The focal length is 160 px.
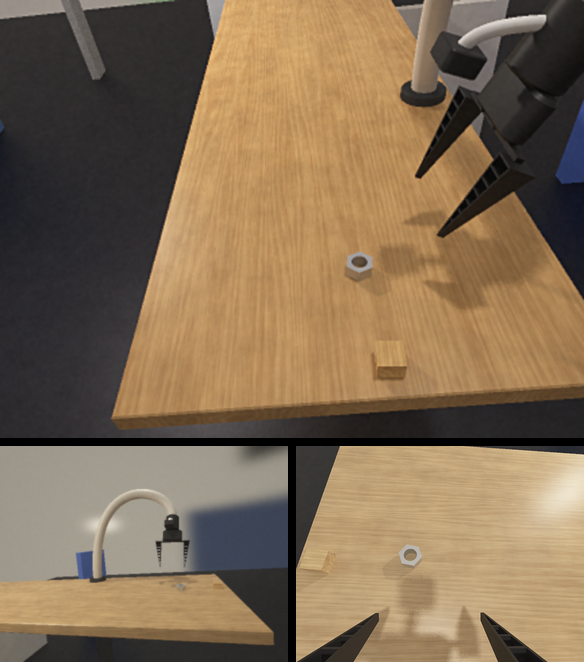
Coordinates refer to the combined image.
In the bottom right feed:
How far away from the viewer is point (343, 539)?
10.62 inches

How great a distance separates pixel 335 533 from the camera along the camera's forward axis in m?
0.273

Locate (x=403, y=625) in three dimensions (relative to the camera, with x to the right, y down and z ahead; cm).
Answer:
(-5.1, 10.1, 22.7)

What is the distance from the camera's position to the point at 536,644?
229 millimetres

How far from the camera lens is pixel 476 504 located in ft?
1.033

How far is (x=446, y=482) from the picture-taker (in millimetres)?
331

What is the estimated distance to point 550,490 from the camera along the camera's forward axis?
341 mm

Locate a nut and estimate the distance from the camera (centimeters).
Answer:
(408, 551), 25.9 centimeters

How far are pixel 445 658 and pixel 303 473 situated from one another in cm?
180.1

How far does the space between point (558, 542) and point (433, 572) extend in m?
0.236

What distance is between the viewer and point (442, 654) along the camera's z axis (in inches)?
8.55

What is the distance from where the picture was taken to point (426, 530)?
0.286 metres

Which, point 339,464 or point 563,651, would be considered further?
point 339,464

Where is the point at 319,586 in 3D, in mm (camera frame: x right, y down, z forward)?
(-179, 48, 240)

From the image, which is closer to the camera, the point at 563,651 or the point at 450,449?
the point at 563,651

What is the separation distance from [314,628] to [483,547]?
277mm

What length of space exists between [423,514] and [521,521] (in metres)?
0.186

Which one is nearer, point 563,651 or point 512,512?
point 563,651
